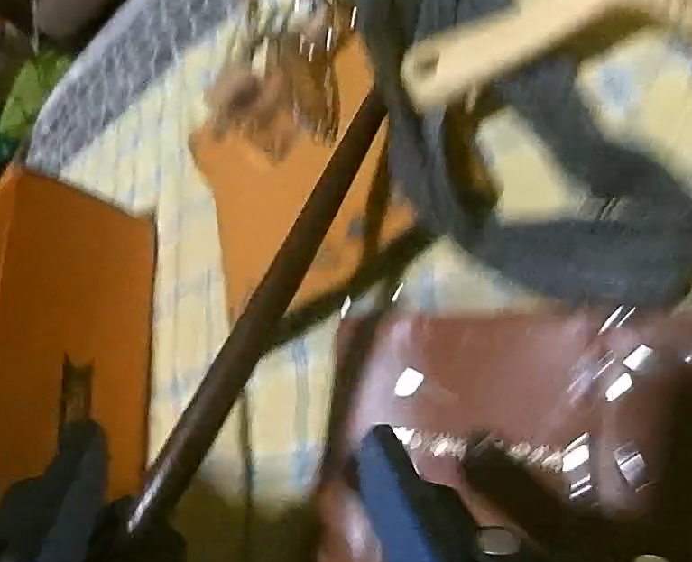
Weighing the spot at (x=133, y=244) against the spot at (x=298, y=421) for camera distance, the nearer is the spot at (x=298, y=421).
The z-distance from the camera to the spot at (x=435, y=19) is 20.0 cm.
distance from the spot at (x=346, y=390) to the spot at (x=256, y=5) is roughly 26.5 cm
Checking the spot at (x=78, y=99) against the spot at (x=256, y=5), the farther from the camera turns out to be the spot at (x=78, y=99).
